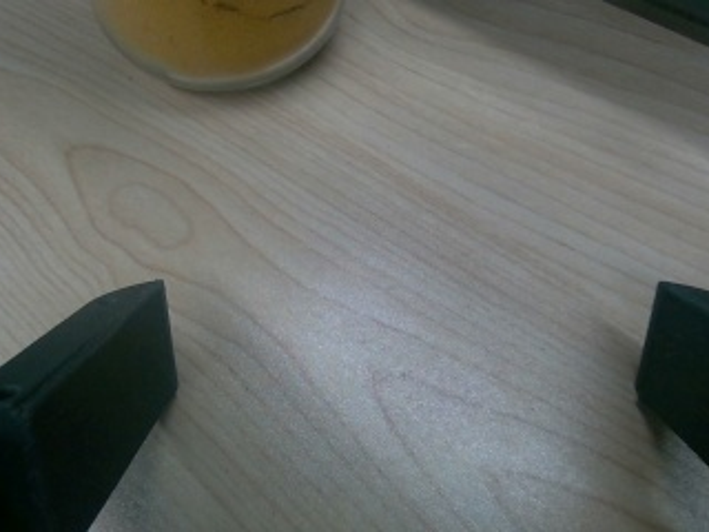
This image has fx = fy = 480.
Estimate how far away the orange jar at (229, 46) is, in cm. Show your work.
True size ≈ 5.0 cm
Endpoints: (116, 46), (324, 46)
Size in pixels = 324 - 116 = 208 px
Depth = focal length × true size / size in pixels = 480 × 5.0 / 208 = 11.5 cm
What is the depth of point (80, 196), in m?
0.113
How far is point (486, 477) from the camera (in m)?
0.085
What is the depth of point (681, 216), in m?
0.109
